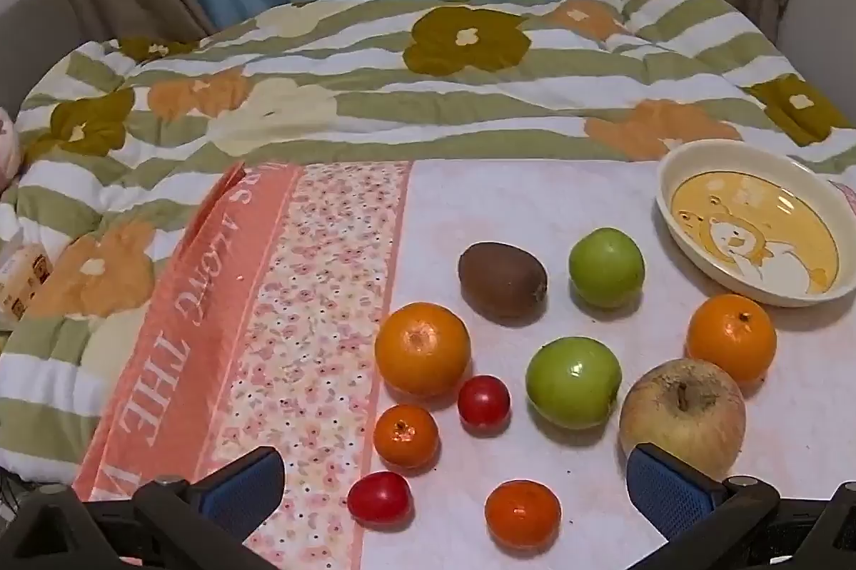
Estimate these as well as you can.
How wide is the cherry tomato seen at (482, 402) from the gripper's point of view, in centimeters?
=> 3.1 centimeters
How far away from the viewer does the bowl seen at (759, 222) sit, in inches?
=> 15.9 inches
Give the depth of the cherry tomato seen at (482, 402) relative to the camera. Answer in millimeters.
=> 304 millimeters
